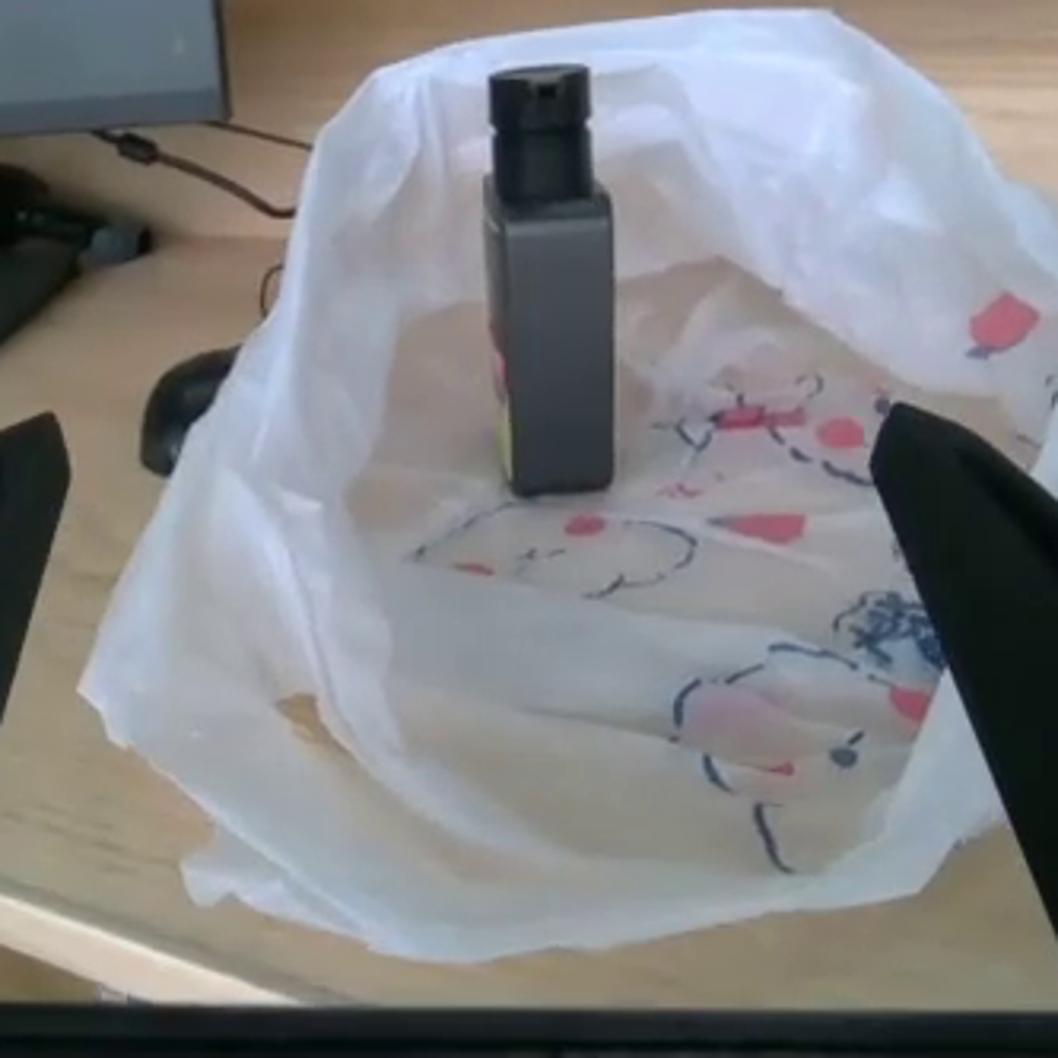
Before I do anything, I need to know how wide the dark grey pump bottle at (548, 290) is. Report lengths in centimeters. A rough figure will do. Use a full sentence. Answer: In reality, the dark grey pump bottle at (548, 290) is 4 cm wide.
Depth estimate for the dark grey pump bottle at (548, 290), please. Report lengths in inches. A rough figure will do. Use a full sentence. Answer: In this image, the depth of the dark grey pump bottle at (548, 290) is roughly 13 in.
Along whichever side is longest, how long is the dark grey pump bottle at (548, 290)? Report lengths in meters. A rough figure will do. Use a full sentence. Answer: The estimated length of the dark grey pump bottle at (548, 290) is 0.14 m.
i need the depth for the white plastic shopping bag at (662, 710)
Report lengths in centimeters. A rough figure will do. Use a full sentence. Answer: The white plastic shopping bag at (662, 710) sits 26 cm from the camera.
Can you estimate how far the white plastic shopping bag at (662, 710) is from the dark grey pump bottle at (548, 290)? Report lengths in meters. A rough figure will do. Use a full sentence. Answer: The 3D distance between the dark grey pump bottle at (548, 290) and the white plastic shopping bag at (662, 710) comes to 0.14 m.
